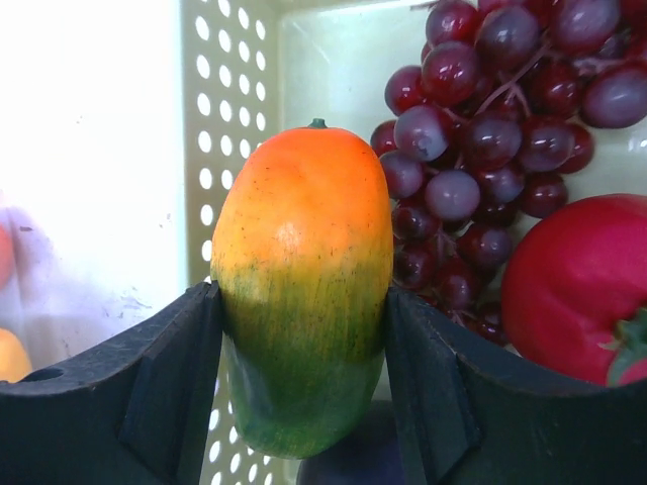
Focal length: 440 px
Where in the image do you see the red tomato, and how far from the camera (in cm)? (Use "missing" if it's out of view.)
Answer:
(615, 284), 14 cm
Please determine whether the surface at (344, 167) is closer to the camera than the surface at (467, 367). (Y/N)
Answer:
N.
